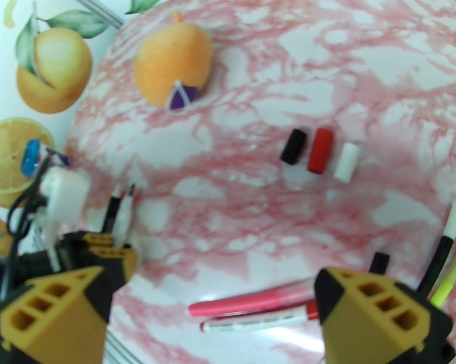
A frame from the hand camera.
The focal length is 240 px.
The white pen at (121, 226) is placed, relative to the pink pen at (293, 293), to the left in this shot.
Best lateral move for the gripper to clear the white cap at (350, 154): left.
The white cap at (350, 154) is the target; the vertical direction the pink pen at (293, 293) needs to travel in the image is up.
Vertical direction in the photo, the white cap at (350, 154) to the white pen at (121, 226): down.
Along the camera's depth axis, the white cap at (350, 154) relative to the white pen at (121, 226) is closer.
